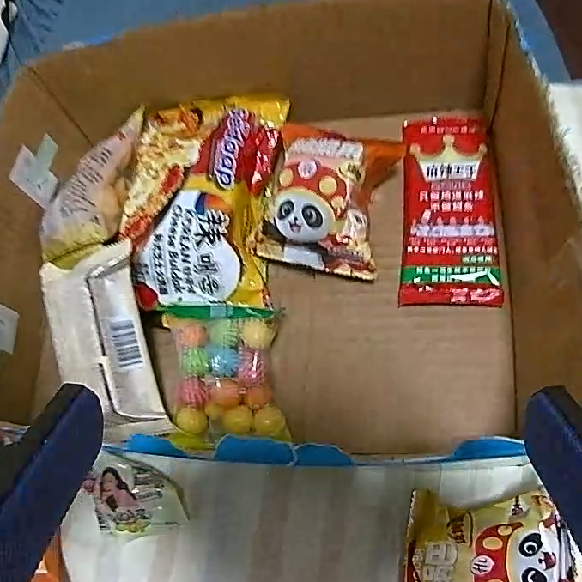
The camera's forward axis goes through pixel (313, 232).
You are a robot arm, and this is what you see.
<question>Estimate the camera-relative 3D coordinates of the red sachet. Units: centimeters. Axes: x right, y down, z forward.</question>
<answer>(8.5, -1.8, 32.0)</answer>
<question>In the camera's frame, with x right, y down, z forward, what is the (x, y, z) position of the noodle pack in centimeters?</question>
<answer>(-6.4, -2.1, 32.4)</answer>
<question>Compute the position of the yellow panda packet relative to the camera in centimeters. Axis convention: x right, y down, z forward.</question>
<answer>(8.6, 15.4, 20.9)</answer>
